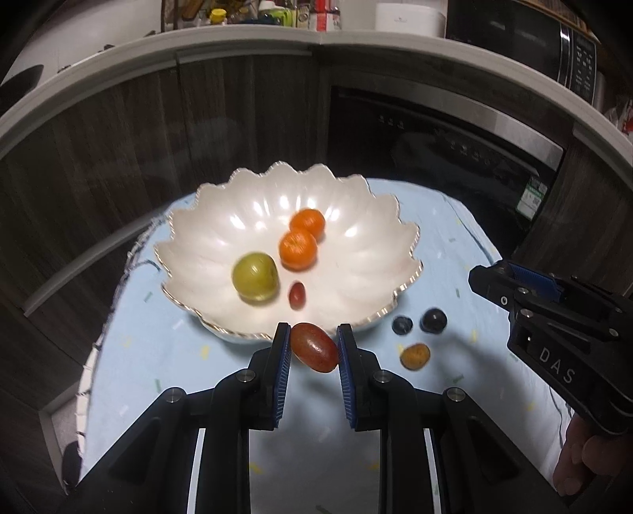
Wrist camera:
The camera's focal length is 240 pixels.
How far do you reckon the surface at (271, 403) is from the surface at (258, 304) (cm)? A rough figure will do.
19

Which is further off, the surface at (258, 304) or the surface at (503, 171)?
surface at (503, 171)

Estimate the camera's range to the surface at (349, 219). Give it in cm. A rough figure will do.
33

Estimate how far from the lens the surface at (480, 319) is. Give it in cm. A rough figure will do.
24

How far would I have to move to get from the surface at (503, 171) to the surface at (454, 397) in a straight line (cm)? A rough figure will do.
50

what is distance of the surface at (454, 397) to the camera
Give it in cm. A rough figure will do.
6

